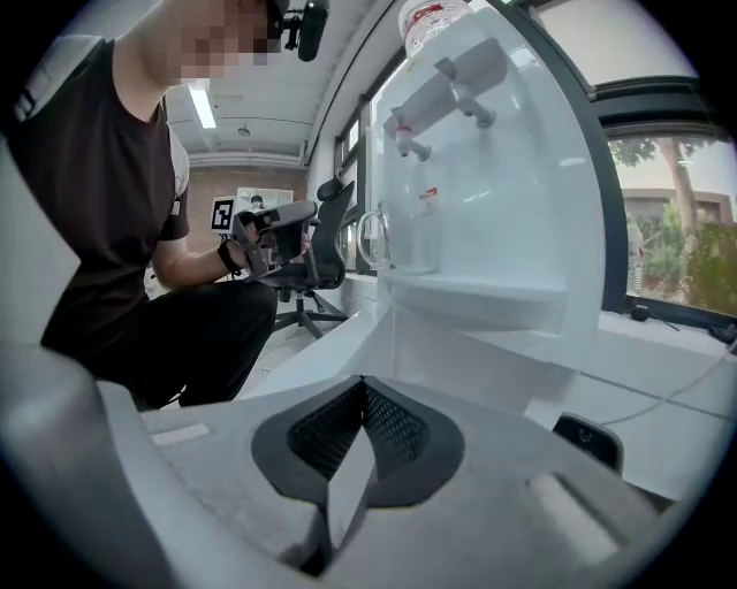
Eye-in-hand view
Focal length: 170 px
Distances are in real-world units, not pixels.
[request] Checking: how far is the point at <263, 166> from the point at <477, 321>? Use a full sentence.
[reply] In the real scene, the point at <263, 166> and the point at <477, 321> are separated by 404.9 centimetres, point to point.
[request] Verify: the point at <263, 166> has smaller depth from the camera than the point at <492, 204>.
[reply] no
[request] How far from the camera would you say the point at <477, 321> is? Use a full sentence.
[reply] The point at <477, 321> has a depth from the camera of 15.1 centimetres.
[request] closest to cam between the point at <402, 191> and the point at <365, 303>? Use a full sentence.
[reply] When the point at <402, 191> and the point at <365, 303> are compared by distance to the camera, the closer is the point at <402, 191>.
